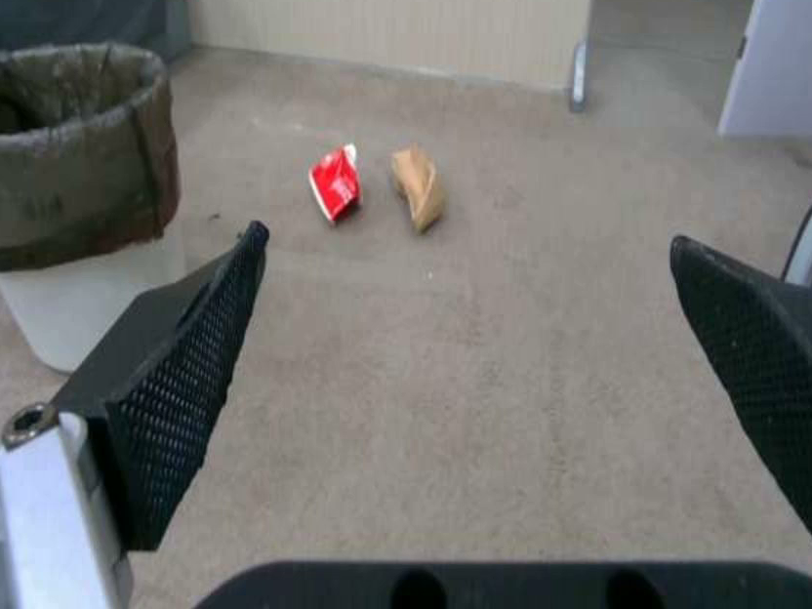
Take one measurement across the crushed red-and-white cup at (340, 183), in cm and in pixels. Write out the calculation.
Physical span ≈ 9.1 cm
Endpoints: (314, 195), (358, 176)
Span in the image = √((358 − 314)² + (195 − 176)²) = 48 px
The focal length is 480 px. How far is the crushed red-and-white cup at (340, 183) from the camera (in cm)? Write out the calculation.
Depth = focal length × physical span / span in the image = 480 × 9.1 / 48 = 91.0 cm
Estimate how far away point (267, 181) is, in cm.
99.2
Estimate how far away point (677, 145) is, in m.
1.23
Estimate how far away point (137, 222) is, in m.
0.56
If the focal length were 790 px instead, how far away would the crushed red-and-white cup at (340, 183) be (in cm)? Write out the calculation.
Depth = focal length × physical span / span in the image = 790 × 9.1 / 48 = 149.8 cm
